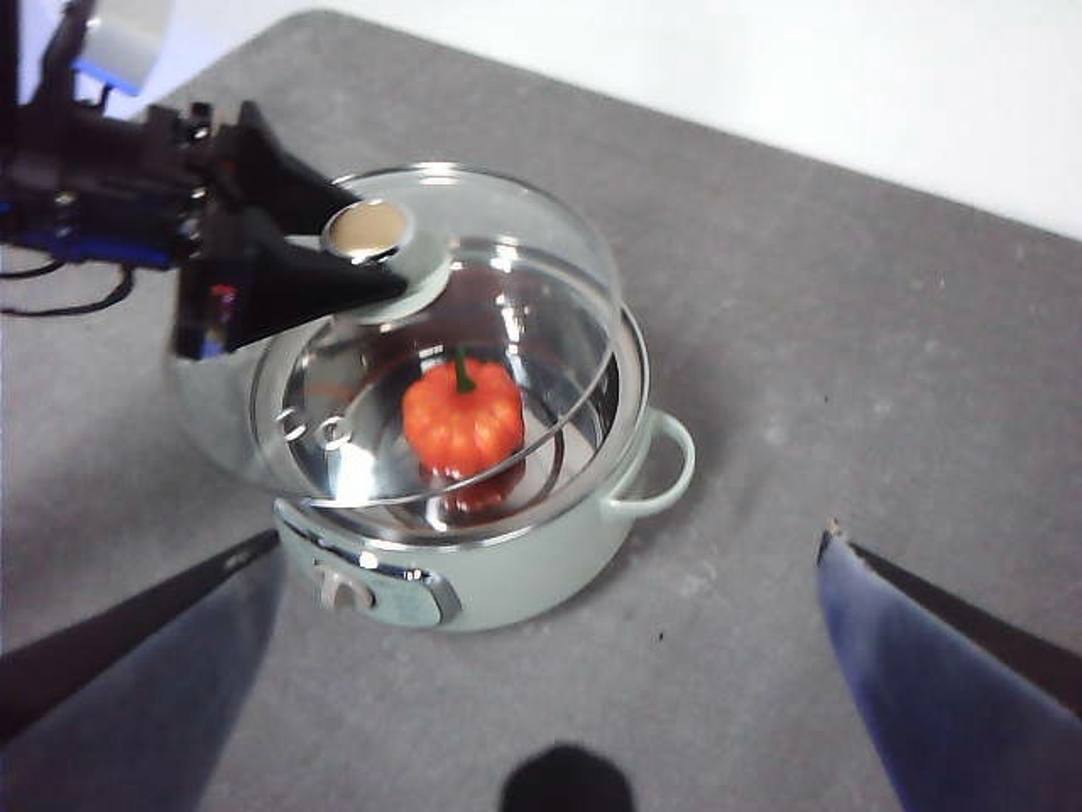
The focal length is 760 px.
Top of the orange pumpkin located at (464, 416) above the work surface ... 4.6 inches.
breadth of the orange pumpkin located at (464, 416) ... 3.0 inches.
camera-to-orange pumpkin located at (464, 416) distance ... 18.4 inches.
